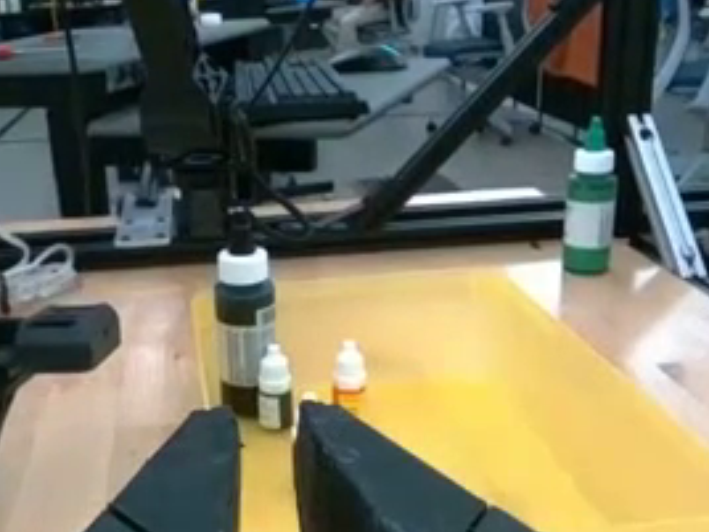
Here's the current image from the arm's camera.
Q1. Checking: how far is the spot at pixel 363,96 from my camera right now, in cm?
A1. 112.5 cm

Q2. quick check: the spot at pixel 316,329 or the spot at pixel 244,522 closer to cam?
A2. the spot at pixel 244,522

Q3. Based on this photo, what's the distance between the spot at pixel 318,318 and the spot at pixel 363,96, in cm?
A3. 65.7 cm

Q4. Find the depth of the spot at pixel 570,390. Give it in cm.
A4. 46.6 cm

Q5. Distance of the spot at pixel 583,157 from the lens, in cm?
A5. 70.4 cm

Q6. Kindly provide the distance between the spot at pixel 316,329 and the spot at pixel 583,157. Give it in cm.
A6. 29.4 cm

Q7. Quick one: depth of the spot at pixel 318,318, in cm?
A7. 51.7 cm

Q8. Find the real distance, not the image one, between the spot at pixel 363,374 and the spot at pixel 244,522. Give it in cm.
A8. 12.9 cm

